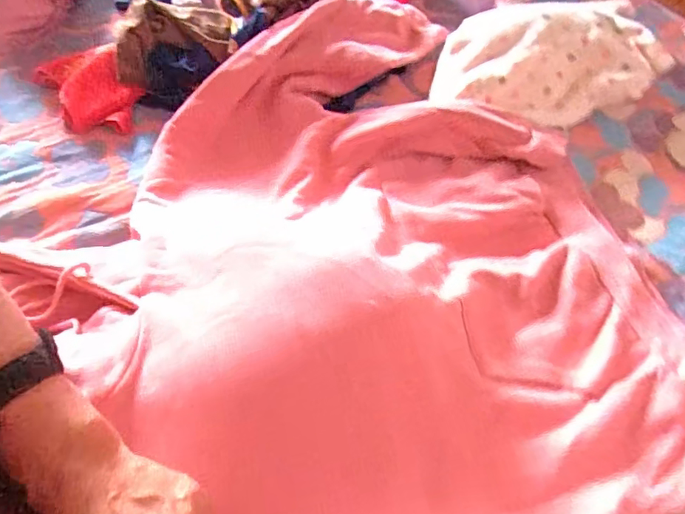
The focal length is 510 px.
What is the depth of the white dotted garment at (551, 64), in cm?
76.8
